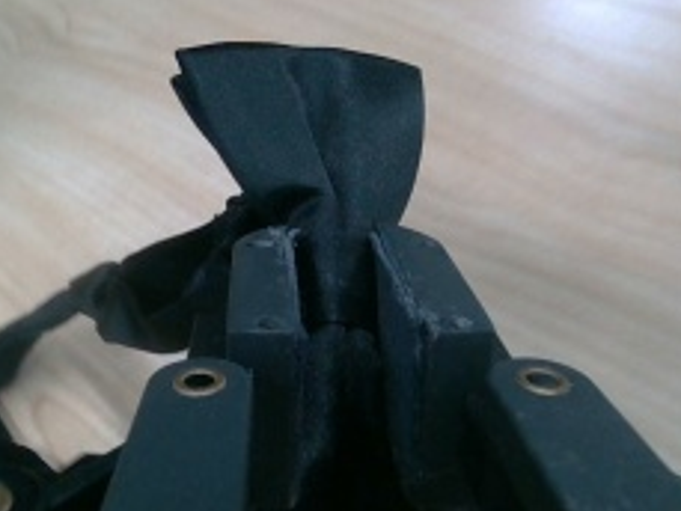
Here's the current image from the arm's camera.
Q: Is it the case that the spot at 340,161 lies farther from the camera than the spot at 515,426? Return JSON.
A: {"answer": true}
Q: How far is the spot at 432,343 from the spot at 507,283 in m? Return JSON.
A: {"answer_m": 0.11}
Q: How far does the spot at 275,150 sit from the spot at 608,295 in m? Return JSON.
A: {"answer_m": 0.11}
